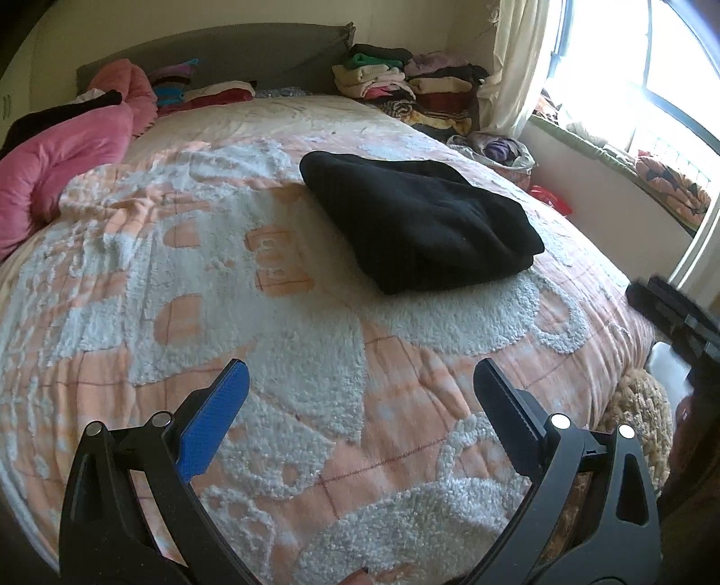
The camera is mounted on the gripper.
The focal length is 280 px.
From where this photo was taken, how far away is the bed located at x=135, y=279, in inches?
Roughly 7.7 inches from the viewpoint.
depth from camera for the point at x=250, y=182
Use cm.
Somewhere near 35.6 centimeters.
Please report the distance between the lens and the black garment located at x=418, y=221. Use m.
Looks like 0.196 meters.
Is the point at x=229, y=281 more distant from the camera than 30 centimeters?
No
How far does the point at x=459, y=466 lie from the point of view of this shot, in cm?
Looks like 13.1 centimeters.
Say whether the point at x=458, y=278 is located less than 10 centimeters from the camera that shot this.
No
